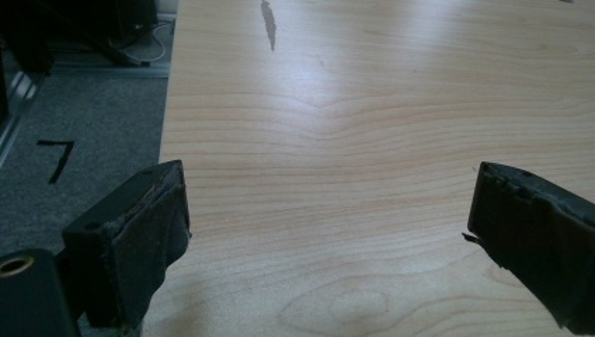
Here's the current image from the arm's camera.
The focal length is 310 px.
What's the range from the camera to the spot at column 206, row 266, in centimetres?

about 11.9 cm

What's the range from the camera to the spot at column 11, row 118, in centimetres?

about 97.9 cm

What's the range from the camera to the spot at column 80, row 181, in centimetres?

about 87.9 cm

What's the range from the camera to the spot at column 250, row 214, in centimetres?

about 13.7 cm

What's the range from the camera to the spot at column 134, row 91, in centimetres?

about 115.0 cm

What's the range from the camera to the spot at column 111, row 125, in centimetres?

about 102.9 cm

